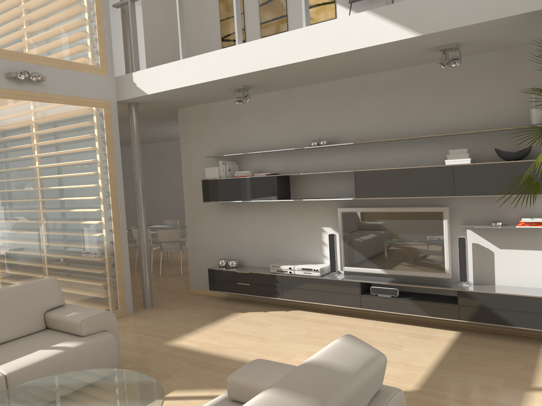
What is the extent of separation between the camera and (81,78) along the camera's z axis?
5.48 meters

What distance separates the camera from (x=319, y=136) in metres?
5.55

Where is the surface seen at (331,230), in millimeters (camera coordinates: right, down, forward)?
(718, 329, 5561)

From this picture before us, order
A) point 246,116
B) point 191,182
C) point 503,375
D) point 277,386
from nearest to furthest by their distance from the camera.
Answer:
point 277,386 → point 503,375 → point 246,116 → point 191,182

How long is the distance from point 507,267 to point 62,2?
5.51 metres

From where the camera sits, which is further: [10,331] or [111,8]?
[111,8]

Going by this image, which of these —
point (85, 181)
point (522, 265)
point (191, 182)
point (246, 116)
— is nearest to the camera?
point (522, 265)

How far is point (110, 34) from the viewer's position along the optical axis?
229 inches

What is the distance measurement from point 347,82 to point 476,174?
1.79 m

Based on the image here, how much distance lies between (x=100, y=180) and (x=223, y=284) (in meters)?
2.04

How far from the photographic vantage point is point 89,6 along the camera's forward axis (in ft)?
18.3

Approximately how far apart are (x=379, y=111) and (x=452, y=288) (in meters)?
1.99

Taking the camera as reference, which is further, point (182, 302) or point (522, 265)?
point (182, 302)

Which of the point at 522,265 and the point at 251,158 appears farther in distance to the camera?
the point at 251,158

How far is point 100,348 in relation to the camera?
384 cm

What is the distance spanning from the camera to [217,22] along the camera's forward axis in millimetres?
6271

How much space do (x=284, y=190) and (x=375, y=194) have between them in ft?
4.08

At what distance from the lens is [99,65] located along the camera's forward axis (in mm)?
5680

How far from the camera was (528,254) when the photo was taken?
4408 millimetres

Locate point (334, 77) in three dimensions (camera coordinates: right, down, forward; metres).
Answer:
(0.71, -1.39, 5.20)

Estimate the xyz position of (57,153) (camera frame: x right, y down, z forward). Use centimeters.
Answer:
(-237, -55, 523)

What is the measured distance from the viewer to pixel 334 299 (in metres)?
5.28

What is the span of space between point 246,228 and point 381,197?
2088 mm
